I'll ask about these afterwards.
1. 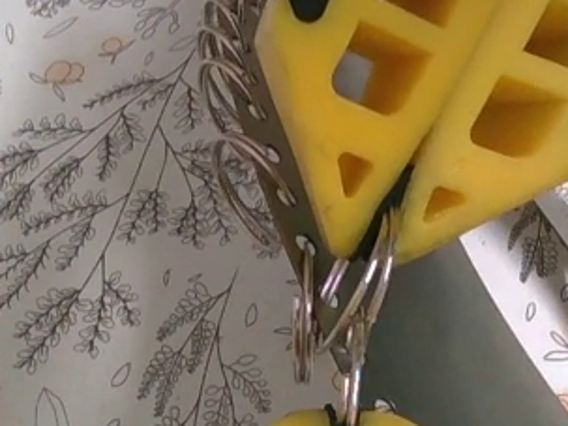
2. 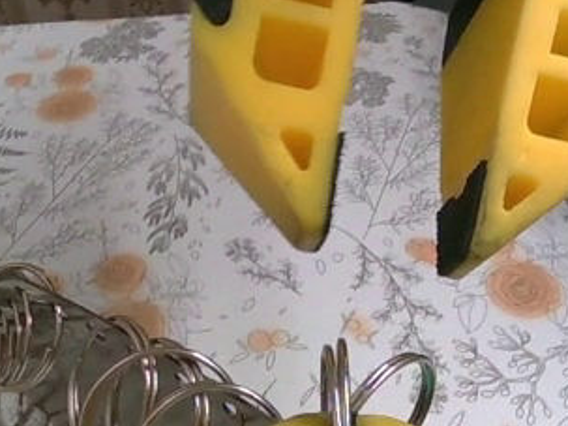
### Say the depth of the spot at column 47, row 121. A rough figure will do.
Approximately 50 cm.

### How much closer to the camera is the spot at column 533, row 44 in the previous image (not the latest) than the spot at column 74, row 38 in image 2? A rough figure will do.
50 cm.

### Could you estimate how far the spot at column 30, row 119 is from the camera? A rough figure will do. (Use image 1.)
Approximately 25 cm.

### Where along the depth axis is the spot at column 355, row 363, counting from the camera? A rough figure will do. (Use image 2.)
Approximately 34 cm.

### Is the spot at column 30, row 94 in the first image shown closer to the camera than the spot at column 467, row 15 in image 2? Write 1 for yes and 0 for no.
0

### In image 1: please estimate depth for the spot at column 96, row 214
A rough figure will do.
Approximately 22 cm.

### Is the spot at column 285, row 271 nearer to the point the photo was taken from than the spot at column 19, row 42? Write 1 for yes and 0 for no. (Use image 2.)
1

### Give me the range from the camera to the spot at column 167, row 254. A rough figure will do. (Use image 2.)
Approximately 40 cm.

